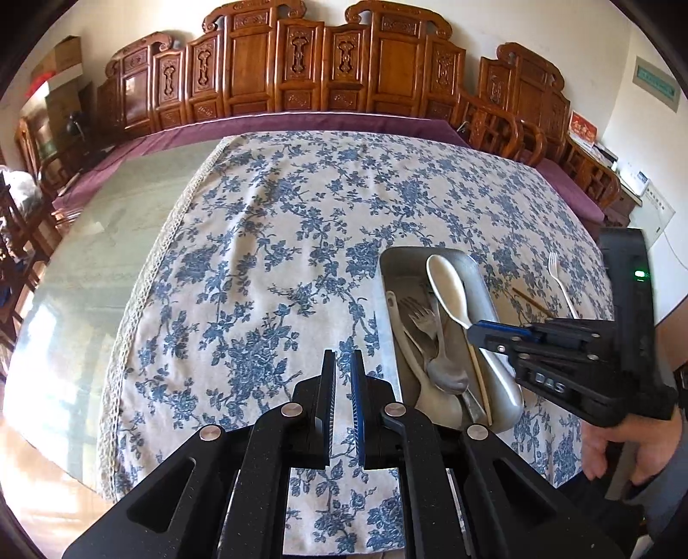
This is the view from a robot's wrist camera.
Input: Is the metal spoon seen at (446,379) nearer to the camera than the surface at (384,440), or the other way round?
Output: The surface at (384,440).
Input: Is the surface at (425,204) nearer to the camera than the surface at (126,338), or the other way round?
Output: The surface at (126,338).
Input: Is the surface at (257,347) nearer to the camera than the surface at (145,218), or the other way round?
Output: The surface at (257,347).
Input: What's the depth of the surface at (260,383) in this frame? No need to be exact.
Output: About 0.24 meters.
